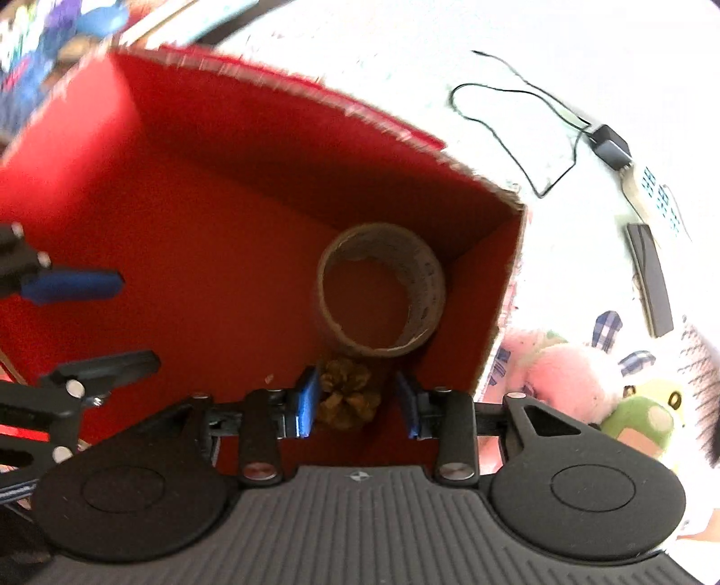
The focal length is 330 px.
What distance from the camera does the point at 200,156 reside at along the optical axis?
22.7 centimetres

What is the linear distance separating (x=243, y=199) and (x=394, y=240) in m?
0.13

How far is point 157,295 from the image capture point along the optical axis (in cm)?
22.4

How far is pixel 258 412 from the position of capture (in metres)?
0.08

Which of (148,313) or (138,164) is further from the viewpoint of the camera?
(138,164)

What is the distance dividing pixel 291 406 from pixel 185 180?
0.791 ft

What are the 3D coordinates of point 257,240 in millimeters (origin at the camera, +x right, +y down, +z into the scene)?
(-81, -40, 252)

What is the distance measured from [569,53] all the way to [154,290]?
0.58 m

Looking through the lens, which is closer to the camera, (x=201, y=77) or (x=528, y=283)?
(x=201, y=77)

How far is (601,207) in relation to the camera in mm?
354

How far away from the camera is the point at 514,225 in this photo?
6.01 inches

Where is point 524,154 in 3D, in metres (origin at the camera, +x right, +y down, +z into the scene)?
(0.193, -0.163, 0.342)

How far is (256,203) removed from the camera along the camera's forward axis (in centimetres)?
25.6

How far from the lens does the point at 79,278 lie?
11.9cm

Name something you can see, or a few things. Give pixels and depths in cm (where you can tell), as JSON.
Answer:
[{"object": "pink plush toy", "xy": [567, 378], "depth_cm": 19.1}, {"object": "tape roll", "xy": [383, 293], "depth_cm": 25.0}, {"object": "green plush toy", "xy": [644, 419]}, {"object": "brown pine cone", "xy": [347, 396], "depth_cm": 20.4}]

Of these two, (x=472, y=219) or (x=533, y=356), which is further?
(x=533, y=356)

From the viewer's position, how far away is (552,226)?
1.053 feet

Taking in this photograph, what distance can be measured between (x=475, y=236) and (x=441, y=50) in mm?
357
